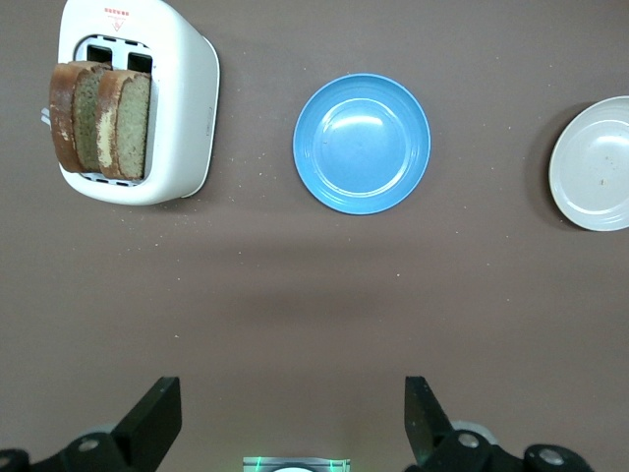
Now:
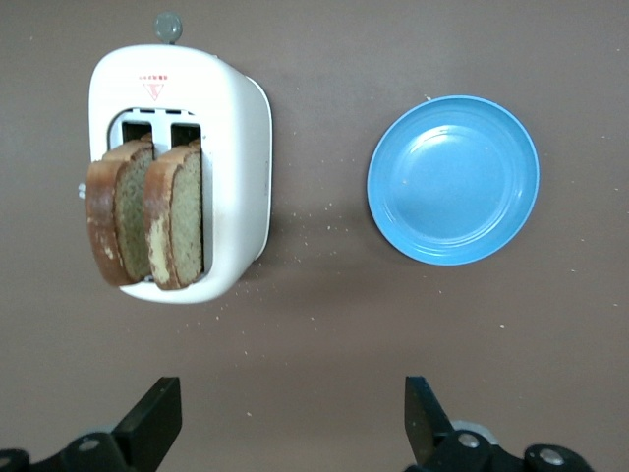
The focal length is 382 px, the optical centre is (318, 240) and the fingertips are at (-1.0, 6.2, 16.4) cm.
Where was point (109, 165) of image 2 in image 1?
[72, 68]
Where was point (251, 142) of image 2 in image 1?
[194, 80]
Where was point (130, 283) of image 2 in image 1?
[80, 170]
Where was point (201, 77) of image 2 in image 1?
[156, 17]
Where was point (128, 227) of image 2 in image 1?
[82, 122]
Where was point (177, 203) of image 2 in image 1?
[125, 107]
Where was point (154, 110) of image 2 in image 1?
[115, 39]
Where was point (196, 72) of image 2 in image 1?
[152, 13]
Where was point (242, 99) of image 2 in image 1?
[188, 40]
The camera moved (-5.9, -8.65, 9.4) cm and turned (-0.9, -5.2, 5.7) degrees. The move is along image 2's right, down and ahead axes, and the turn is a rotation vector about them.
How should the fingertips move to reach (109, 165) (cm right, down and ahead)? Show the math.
In image 1: (72, 68)
Lens distortion: small
With the camera's turn undone = (72, 68) rotated by (0.9, 5.2, -5.7) degrees = (102, 93)
Parallax in y = 93 - 165 = -72 px
Pixels from centre = 93 - 240 = -147 px
Depth = (focal length * move down - pixels from centre * move ahead) / parallax = (382 * (-8.65) - (-147) * 9.4) / (-72) = (-3304.3 - (-1381.8)) / (-72) = -1922.5 / (-72) = 26.7 cm
Right of the camera = (x - centre x) * depth / focal length = (109 - 318) * 26.7 / 382 = -14.6 cm
Down from the camera = (y - centre y) * depth / focal length = (165 - 240) * 26.7 / 382 = -5.2 cm
Offset = (right, down, depth) - fingertips = (-14.6, -5.2, 26.7) - (-1.0, 6.2, 16.4) = (-13.6, -11.4, 10.3) cm
Between the fingers? no
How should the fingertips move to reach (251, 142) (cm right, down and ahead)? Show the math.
In image 1: (194, 80)
Lens distortion: small
With the camera's turn undone = (194, 80) rotated by (0.9, 5.2, -5.7) degrees = (216, 88)
Parallax in y = 88 - 142 = -54 px
Pixels from centre = 88 - 240 = -152 px
Depth = (focal length * move down - pixels from centre * move ahead) / parallax = (382 * (-8.65) - (-152) * 9.4) / (-54) = (-3304.3 - (-1428.8)) / (-54) = -1875.5 / (-54) = 34.7 cm
Right of the camera = (x - centre x) * depth / focal length = (251 - 318) * 34.7 / 382 = -6.1 cm
Down from the camera = (y - centre y) * depth / focal length = (142 - 240) * 34.7 / 382 = -8.9 cm
Offset = (right, down, depth) - fingertips = (-6.1, -8.9, 34.7) - (-1.0, 6.2, 16.4) = (-5.1, -15.1, 18.3) cm
Between the fingers? no
